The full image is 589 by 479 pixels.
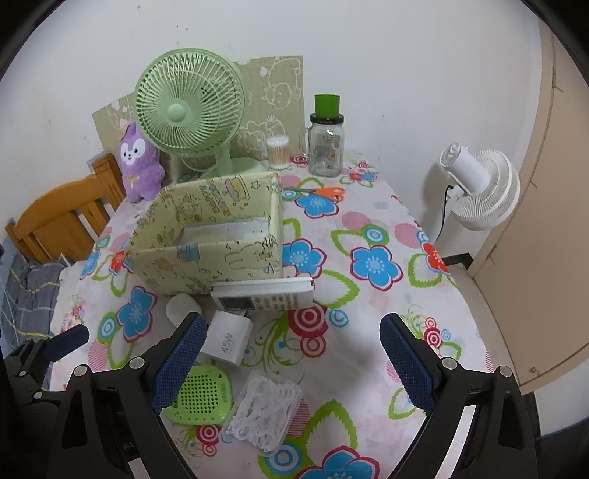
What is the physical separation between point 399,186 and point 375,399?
2.313 feet

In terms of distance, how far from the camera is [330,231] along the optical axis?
37.1 cm

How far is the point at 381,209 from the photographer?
407 mm

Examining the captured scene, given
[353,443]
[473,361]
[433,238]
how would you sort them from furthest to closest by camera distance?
[433,238] → [473,361] → [353,443]

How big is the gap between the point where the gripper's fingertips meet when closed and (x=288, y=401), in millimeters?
126

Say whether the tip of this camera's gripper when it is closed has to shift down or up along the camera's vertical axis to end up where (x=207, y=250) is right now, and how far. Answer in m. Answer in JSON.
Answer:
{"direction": "up", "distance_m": 0.039}

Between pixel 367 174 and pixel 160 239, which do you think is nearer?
pixel 160 239

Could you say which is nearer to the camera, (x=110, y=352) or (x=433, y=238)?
(x=110, y=352)

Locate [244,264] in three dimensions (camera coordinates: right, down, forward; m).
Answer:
(-0.053, 0.013, 0.246)

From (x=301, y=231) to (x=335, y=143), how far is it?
0.215 metres

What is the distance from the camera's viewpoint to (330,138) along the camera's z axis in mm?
422

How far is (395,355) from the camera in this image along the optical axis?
0.297 feet

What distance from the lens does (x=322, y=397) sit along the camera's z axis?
204mm

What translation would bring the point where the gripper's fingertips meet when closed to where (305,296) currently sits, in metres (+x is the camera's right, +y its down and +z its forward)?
(0.013, 0.013, 0.128)

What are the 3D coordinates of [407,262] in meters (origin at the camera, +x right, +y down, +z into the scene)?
(0.177, 0.015, 0.319)

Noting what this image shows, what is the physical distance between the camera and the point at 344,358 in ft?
0.761

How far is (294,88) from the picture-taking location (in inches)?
17.86

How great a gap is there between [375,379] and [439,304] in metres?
0.143

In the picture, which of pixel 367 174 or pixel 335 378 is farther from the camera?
pixel 367 174

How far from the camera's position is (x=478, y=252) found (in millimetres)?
1019

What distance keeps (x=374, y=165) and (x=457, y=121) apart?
366 mm

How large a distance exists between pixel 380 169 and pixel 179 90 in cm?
61.0

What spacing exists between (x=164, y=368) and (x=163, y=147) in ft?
1.395

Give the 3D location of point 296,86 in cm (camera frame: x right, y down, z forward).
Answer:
(0.9, -40.7, 45.0)

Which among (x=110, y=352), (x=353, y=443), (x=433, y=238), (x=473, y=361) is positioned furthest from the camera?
(x=433, y=238)

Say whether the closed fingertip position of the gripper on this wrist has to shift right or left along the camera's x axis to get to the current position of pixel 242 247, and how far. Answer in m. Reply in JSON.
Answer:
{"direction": "left", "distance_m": 0.053}

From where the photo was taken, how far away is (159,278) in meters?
0.260
